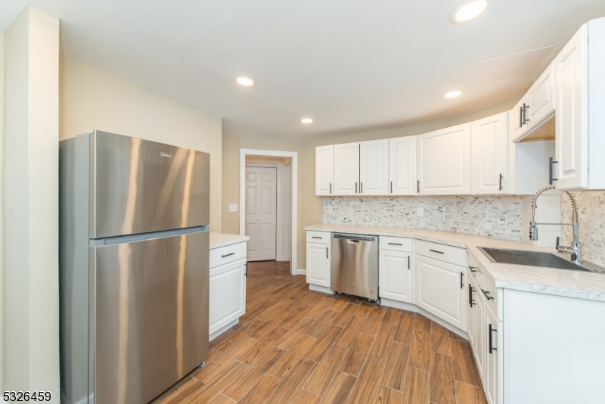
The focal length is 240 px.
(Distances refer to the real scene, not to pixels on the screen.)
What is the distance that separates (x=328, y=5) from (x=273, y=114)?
1687mm

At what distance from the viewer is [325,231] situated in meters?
3.27

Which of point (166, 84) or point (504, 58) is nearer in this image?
point (504, 58)

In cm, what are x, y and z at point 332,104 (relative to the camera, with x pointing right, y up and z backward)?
(32, 103, -253)

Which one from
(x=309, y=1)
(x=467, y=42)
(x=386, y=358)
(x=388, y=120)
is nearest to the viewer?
(x=309, y=1)

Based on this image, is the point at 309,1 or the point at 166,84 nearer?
the point at 309,1

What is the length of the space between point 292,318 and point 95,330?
70.6 inches

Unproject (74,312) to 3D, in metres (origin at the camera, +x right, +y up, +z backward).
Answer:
(-1.23, -0.60, -1.29)

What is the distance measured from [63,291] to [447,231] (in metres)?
3.55

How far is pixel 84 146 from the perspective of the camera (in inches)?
48.9

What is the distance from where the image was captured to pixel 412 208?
326cm

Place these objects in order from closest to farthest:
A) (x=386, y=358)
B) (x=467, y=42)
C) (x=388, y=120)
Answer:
(x=467, y=42), (x=386, y=358), (x=388, y=120)

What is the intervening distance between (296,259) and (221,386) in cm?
263

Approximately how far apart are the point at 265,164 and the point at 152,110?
2941 mm

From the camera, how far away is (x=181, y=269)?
63.4 inches

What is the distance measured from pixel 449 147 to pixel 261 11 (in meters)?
2.31

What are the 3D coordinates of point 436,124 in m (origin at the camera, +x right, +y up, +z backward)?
(1.74, 1.01, -3.11)

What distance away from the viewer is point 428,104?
8.18 feet

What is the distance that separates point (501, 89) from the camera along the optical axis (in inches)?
85.9

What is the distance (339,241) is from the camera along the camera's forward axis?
3.14m

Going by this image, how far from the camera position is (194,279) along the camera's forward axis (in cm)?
171

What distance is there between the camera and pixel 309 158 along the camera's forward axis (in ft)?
13.4

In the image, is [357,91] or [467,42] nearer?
[467,42]
